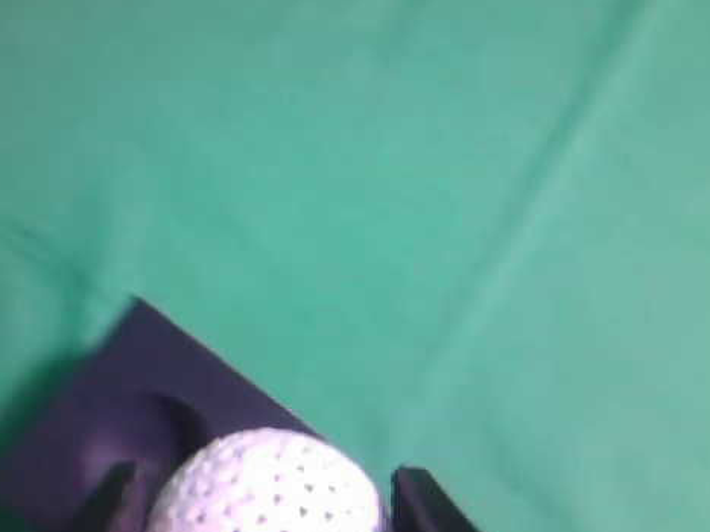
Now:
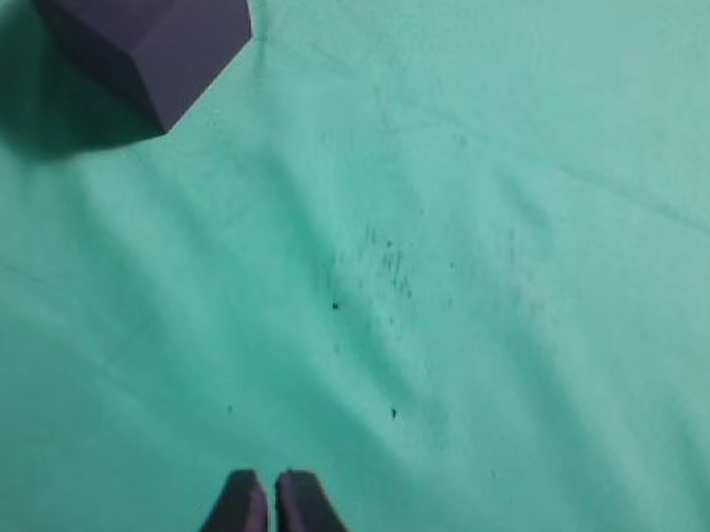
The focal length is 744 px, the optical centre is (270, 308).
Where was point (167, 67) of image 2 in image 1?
out of view
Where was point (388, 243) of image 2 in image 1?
out of view
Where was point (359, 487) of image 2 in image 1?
out of view
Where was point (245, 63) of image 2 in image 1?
hidden
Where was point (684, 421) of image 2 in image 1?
out of view
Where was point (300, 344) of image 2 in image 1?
out of view
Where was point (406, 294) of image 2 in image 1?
out of view
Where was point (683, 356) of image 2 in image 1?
out of view
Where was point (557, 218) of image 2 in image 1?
out of view
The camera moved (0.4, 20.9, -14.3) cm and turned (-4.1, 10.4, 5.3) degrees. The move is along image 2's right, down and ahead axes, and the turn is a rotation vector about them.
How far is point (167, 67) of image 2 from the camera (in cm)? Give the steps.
Match in image 1: out of view, so can't triangulate
Depth ≈ 39.8 cm
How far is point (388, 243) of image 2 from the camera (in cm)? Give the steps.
Match in image 1: out of view, so can't triangulate
Depth ≈ 42.9 cm
